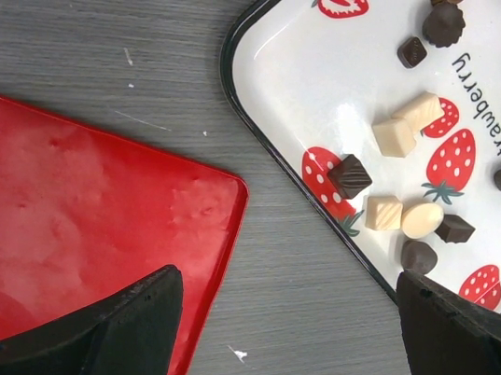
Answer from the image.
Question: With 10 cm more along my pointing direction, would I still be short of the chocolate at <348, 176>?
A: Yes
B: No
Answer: A

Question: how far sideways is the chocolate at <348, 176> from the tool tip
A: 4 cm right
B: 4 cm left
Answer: A

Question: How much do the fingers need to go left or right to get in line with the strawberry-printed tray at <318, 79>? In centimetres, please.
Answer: 2 cm right

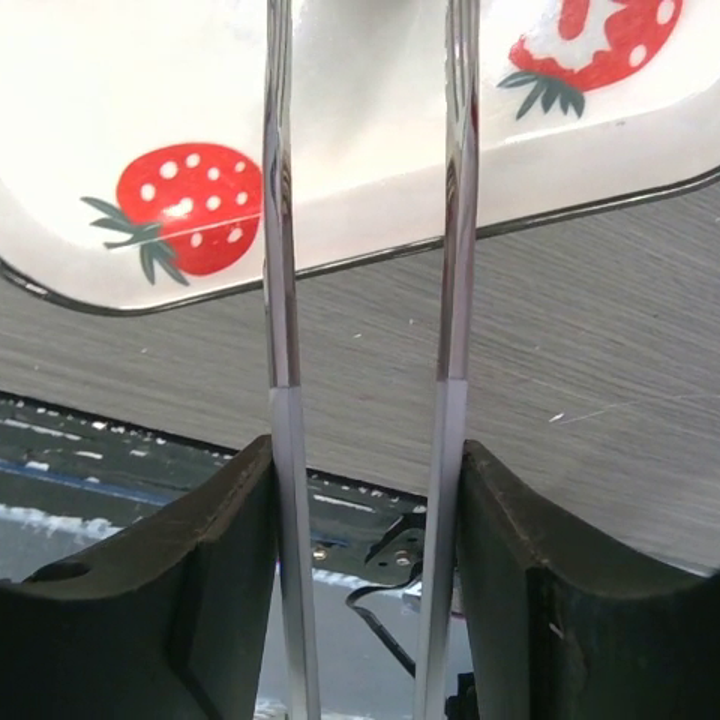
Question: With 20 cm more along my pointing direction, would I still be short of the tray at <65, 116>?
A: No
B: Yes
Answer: A

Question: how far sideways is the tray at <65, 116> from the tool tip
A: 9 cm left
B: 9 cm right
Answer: A

